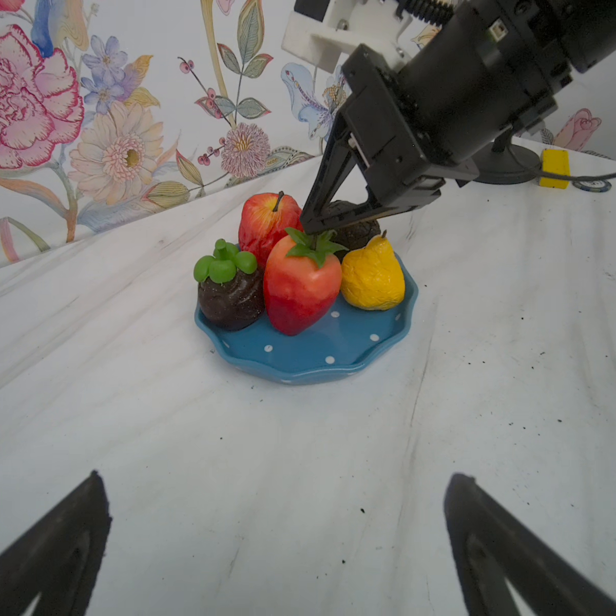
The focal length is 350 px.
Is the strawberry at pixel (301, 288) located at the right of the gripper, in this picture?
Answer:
yes
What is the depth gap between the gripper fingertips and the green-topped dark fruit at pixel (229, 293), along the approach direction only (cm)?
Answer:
17.7 cm
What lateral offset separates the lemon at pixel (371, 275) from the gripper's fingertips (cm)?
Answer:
right 7.3 cm
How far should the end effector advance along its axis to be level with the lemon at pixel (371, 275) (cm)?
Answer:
18.8 cm
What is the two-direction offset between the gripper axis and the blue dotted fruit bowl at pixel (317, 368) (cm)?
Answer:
right 2.8 cm and down 6.5 cm
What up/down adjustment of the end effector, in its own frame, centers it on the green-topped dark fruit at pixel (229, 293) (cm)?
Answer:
down 2.8 cm
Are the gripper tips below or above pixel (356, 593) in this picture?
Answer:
above
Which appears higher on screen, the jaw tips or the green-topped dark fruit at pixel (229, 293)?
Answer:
the green-topped dark fruit at pixel (229, 293)
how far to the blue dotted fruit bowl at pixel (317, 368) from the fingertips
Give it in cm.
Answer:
15.6 cm
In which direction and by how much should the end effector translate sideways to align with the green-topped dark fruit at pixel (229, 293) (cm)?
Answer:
left 3.7 cm
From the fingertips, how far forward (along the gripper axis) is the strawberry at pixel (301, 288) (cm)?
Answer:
16.7 cm
